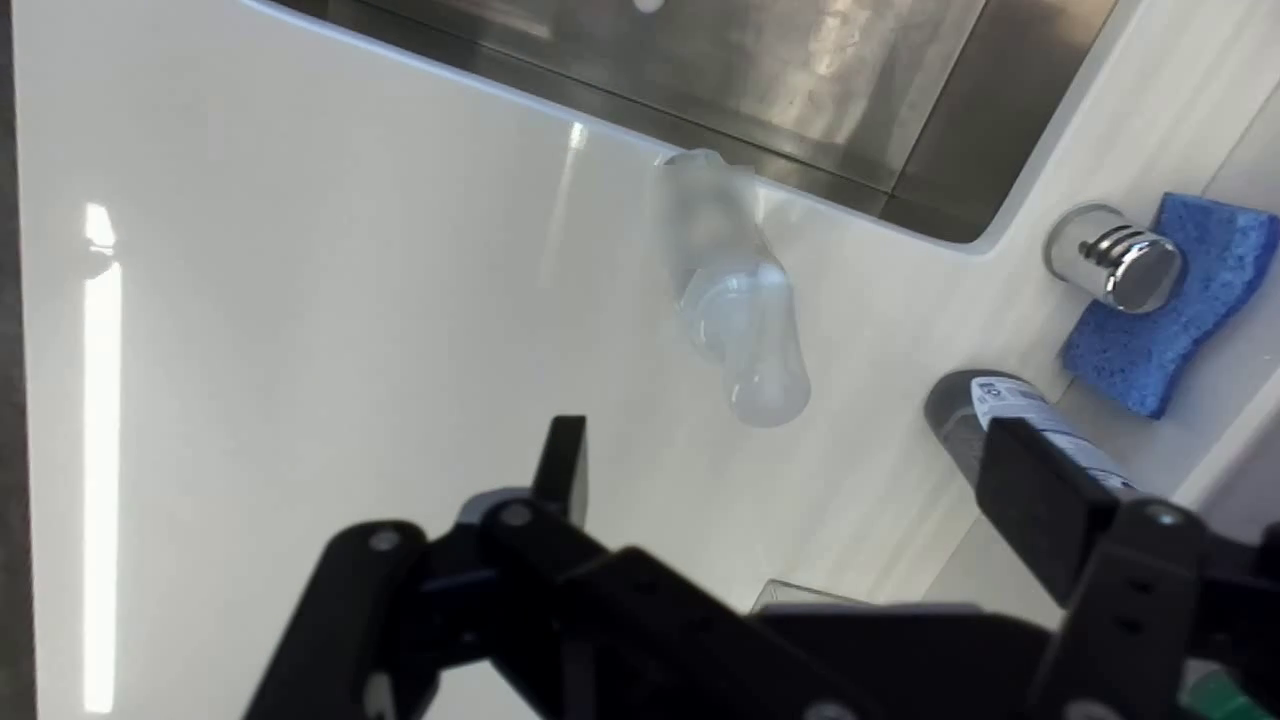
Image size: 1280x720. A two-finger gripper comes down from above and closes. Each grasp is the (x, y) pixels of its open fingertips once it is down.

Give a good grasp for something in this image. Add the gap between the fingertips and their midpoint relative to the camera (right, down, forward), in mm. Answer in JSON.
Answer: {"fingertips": [[657, 334], [822, 306]], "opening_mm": 57, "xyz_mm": [32, -14, 251]}

